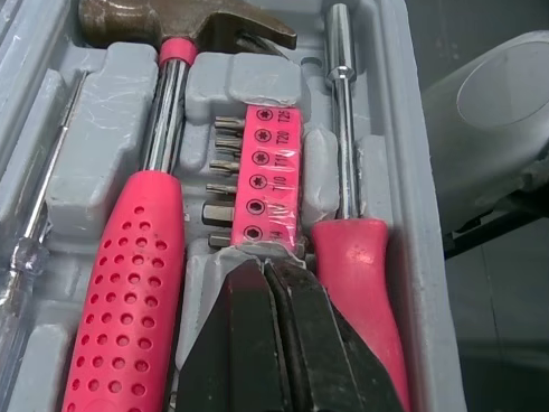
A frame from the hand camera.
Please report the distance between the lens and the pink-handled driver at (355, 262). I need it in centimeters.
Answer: 10.3 centimeters.
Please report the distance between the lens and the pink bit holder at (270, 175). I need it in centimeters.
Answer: 12.0 centimeters.
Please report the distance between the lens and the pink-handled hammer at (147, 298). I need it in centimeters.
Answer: 9.9 centimeters.
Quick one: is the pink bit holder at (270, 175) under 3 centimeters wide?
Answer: Yes.
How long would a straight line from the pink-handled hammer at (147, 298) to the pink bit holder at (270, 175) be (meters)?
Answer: Approximately 0.047 meters.
